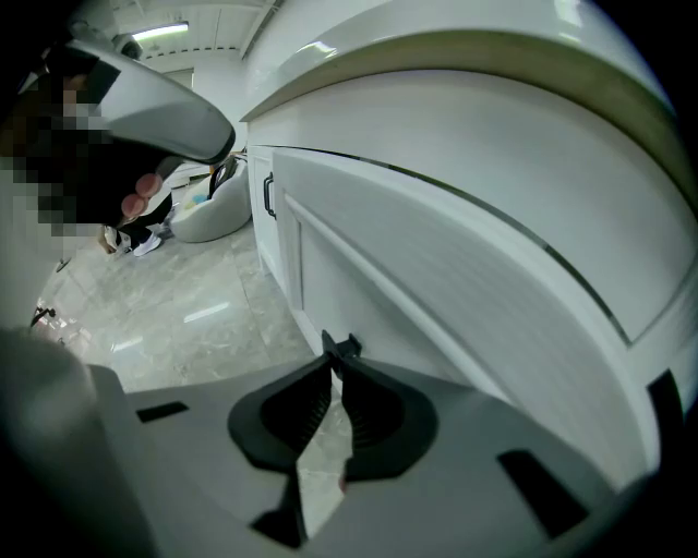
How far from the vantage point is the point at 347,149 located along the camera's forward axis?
0.16 meters

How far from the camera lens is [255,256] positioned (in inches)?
40.03

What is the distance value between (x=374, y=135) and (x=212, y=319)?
37.19 inches

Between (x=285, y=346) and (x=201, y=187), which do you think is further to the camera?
(x=201, y=187)

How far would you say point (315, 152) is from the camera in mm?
221

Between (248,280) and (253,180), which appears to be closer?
(253,180)

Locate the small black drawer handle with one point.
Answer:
(341, 348)

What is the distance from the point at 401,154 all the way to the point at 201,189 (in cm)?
175.8

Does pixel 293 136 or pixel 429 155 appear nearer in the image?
pixel 429 155

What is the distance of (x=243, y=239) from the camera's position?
1.13 metres

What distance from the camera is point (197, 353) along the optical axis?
565 millimetres

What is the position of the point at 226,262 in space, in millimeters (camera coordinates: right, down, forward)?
(-767, -120, 961)

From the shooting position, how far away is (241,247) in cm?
106.2

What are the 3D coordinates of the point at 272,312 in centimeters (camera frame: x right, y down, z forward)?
(-34.1, 15.7, 76.2)

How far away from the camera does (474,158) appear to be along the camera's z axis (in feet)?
0.25

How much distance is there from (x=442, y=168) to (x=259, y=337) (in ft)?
2.63

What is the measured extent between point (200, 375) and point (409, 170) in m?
0.91

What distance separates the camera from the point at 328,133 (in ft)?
0.58
